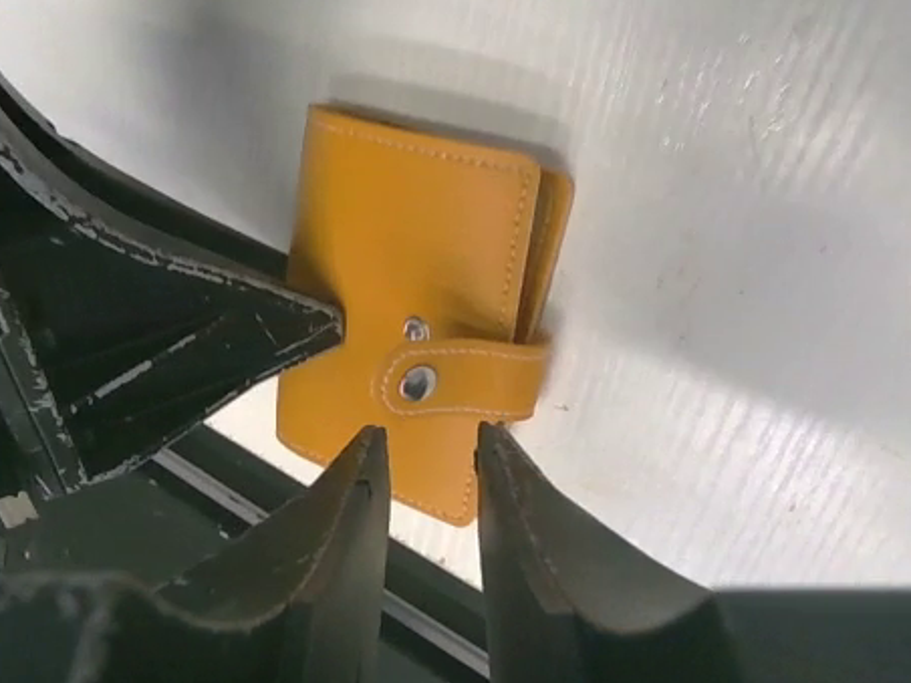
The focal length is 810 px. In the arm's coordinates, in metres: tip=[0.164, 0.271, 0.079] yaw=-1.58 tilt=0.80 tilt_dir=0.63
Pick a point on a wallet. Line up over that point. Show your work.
Wallet: at (430, 234)
Going straight down, the gripper lands at: (579, 347)
Gap right in the image ~ -0.037 m
Gap up in the image ~ 0.029 m
Image right, in the arm's axes = (cos(yaw), sin(yaw)) = (cos(-1.58), sin(-1.58)) = (-0.009, -1.000)
Image up, in the arm's axes = (-sin(yaw), cos(yaw)) = (1.000, -0.009)
Move = gap right * image right + gap up * image up = -0.037 * (-0.009, -1.000) + 0.029 * (1.000, -0.009) = (0.029, 0.037) m
Goal = tip + move = (0.164, 0.271) + (0.029, 0.037) = (0.193, 0.308) m
Length of the move = sqrt(0.029**2 + 0.037**2) = 0.047 m
Lined up before moving (within 0.02 m)? 0.047 >= 0.02, so no
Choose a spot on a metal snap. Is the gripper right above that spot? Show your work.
Metal snap: at (418, 387)
Going straight down, the gripper lands at: (579, 347)
Gap right in the image ~ -0.034 m
Gap up in the image ~ -0.009 m
Image right, in the arm's axes = (cos(yaw), sin(yaw)) = (cos(-1.58), sin(-1.58)) = (-0.009, -1.000)
Image up, in the arm's axes = (-sin(yaw), cos(yaw)) = (1.000, -0.009)
Move = gap right * image right + gap up * image up = -0.034 * (-0.009, -1.000) + (-0.009) * (1.000, -0.009) = (-0.009, 0.034) m
Goal = tip + move = (0.164, 0.271) + (-0.009, 0.034) = (0.155, 0.305) m
Length of the move = sqrt((-0.009)**2 + 0.034**2) = 0.035 m
Lined up (within 0.02 m)? 0.035 >= 0.02, so no
